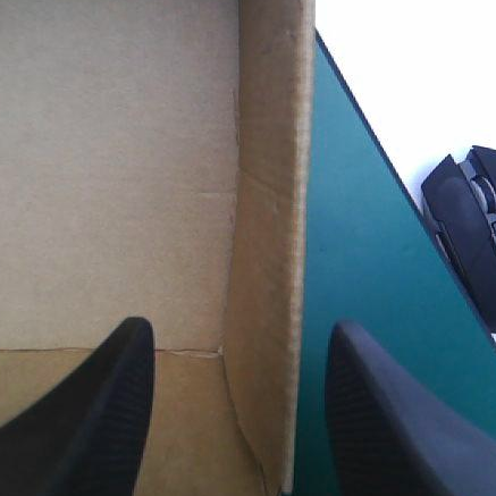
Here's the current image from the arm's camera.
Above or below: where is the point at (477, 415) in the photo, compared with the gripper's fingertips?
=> below
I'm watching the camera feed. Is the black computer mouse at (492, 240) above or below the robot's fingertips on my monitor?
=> above
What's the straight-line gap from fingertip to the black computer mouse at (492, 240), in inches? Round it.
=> around 8 inches
